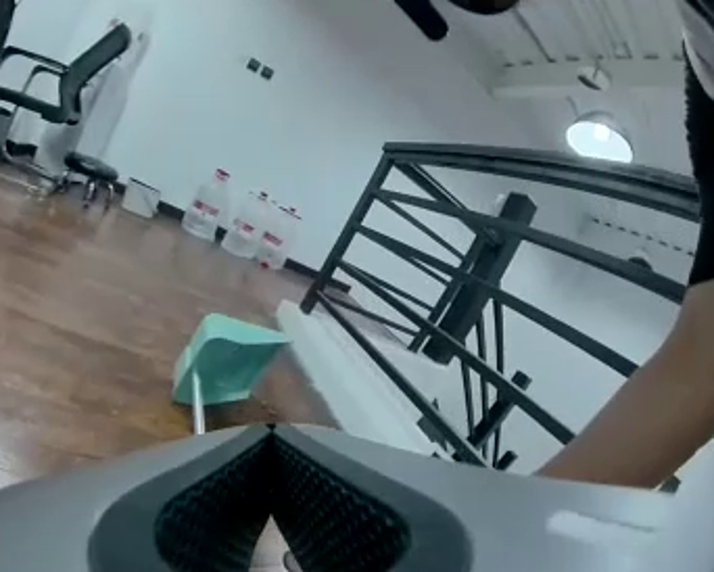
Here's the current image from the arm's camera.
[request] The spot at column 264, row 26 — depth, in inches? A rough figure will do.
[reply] 75
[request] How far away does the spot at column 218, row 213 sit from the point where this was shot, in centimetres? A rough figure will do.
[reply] 205
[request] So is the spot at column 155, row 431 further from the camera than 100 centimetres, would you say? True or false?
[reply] false
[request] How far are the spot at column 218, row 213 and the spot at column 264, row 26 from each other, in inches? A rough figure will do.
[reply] 60
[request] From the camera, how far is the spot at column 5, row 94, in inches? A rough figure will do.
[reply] 27
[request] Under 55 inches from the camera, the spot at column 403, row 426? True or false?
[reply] true
